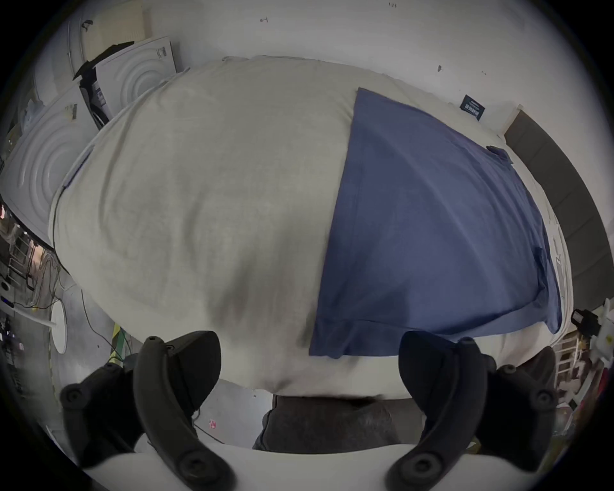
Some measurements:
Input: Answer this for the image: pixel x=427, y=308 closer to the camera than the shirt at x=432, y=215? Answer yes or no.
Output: Yes.
